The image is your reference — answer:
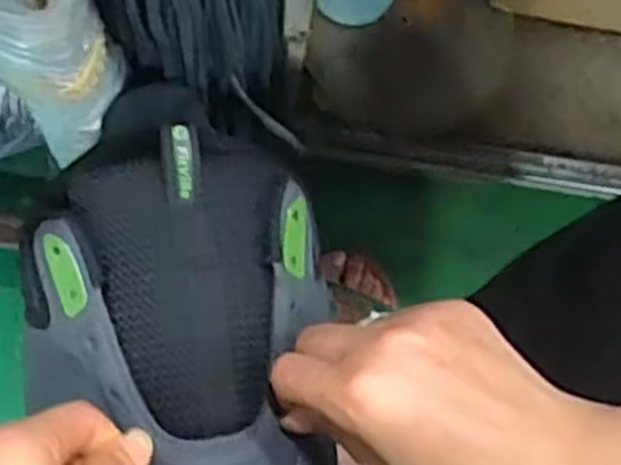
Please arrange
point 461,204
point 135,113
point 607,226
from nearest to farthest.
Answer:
point 135,113, point 607,226, point 461,204

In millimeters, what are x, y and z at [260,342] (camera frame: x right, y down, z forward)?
(-22, 48, 371)

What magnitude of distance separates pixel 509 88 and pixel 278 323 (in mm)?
527

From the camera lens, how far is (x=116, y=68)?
39.6cm

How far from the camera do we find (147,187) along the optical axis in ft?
1.203

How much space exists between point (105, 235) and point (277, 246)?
2.92 inches

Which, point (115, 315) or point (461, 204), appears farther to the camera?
point (461, 204)

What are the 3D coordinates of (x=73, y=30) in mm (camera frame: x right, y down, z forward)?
(-88, -75, 316)

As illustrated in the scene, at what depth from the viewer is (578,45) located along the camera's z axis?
0.861 meters

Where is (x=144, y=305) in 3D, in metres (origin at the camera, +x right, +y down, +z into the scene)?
(-0.070, 0.031, 0.359)

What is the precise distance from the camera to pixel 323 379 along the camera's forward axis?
1.069 ft

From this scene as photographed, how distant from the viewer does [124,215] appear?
365 millimetres

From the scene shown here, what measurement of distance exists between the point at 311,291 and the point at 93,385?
10.6cm

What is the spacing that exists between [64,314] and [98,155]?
98 mm

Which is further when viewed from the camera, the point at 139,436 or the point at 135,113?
the point at 135,113

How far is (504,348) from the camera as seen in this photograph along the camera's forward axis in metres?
0.339

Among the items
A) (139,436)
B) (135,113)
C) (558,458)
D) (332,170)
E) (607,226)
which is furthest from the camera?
(332,170)

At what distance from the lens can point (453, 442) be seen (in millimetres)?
311

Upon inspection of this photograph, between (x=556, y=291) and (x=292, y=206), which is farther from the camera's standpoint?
(x=556, y=291)

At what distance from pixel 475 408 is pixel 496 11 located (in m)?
0.602

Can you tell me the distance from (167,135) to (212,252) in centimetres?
5.4

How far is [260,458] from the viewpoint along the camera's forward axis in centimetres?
36.5

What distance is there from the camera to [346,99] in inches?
32.45
